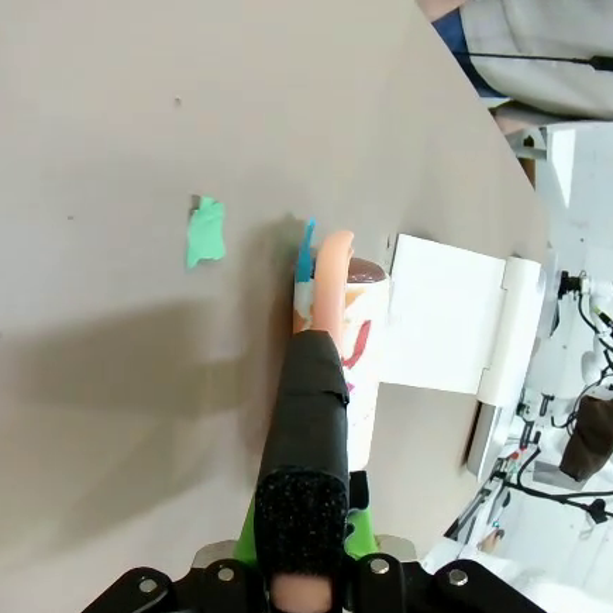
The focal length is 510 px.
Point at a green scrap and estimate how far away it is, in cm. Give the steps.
Position in the image: (205, 233)
Edges: (205, 196), (205, 261)
Span in pixels = 261 − 196 = 65 px
Physical span ≈ 2.5 cm
Depth = focal length × physical span ÷ span in pixels = 510 × 2.5 ÷ 65 = 19.6 cm
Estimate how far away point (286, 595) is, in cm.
9.7
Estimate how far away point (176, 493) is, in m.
0.214
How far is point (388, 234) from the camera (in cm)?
31.8
